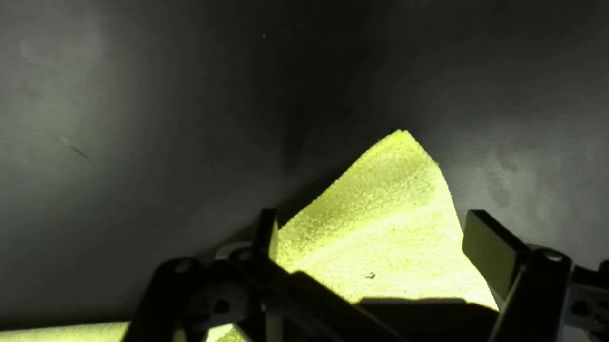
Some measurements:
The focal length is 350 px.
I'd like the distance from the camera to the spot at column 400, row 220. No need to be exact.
188 millimeters

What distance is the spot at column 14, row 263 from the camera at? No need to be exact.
214 millimeters

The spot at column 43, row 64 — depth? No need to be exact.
179 millimeters

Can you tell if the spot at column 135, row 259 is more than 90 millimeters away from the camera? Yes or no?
Yes

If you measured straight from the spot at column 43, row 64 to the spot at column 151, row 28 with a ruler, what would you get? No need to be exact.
60 millimeters

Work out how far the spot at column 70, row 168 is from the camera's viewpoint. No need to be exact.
195 millimeters

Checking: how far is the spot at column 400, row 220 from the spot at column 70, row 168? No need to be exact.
185 millimeters

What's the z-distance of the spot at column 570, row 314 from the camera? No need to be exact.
113 millimeters

